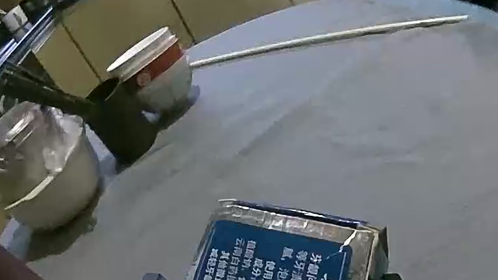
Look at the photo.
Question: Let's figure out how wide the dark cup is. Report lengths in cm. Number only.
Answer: 7.2

